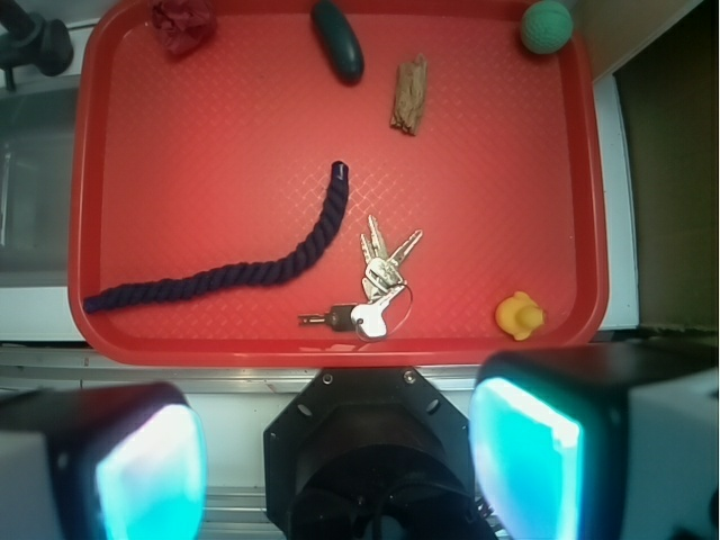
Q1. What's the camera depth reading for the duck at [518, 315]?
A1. Around 266 mm.

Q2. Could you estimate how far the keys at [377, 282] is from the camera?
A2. Around 279 mm.

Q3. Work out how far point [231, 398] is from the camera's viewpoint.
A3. Around 278 mm.

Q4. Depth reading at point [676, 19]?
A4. Around 193 mm.

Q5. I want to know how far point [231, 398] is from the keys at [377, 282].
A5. Around 141 mm.

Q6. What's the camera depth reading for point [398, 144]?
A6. Around 287 mm.

